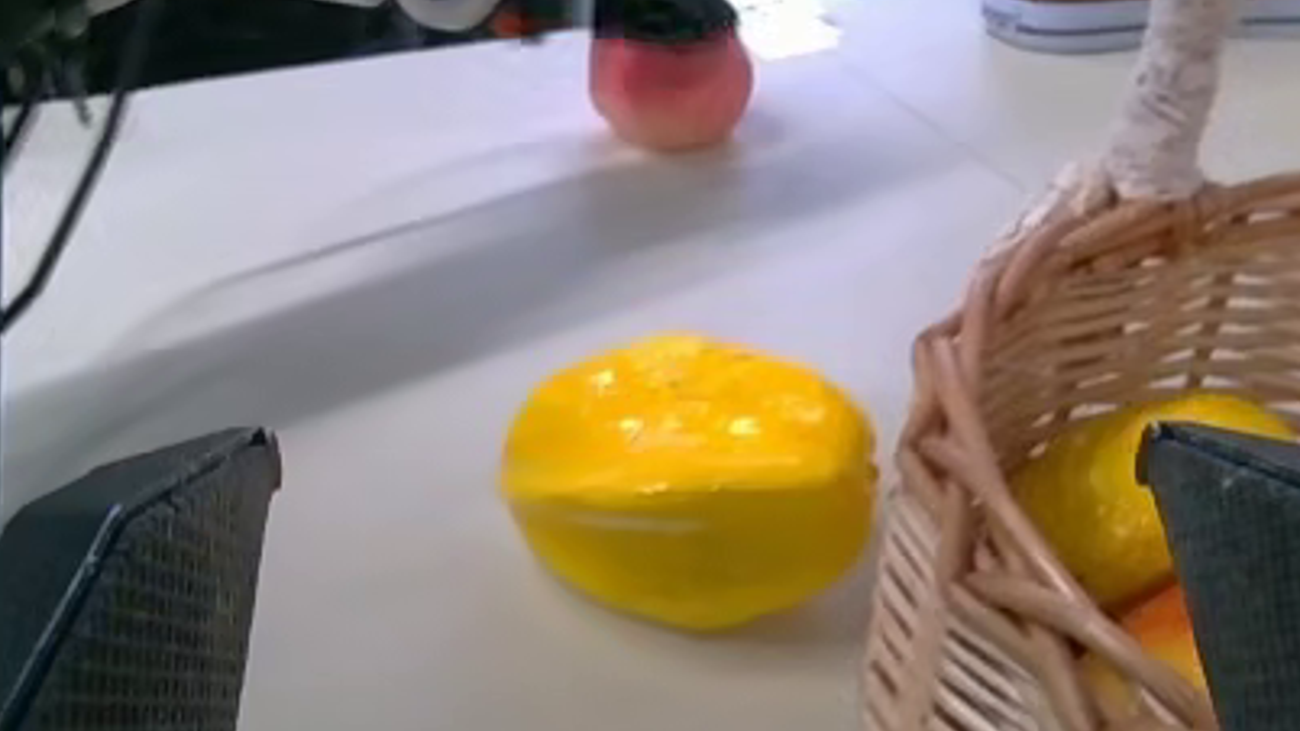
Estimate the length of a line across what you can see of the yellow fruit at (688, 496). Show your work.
Physical size ≈ 6.9 cm
Edges: (688, 338), (688, 629)
Size in the image = 629 - 338 = 291 px
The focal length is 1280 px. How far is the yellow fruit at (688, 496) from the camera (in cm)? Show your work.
Distance from the camera = focal length * physical size / size in the image = 1280 * 6.9 / 291 = 30.4 cm
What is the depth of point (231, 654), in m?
0.09
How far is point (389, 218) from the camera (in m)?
0.49
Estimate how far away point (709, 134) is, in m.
0.54
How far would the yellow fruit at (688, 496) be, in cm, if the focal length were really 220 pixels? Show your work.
Distance from the camera = focal length * physical size / size in the image = 220 * 6.9 / 291 = 5.2 cm
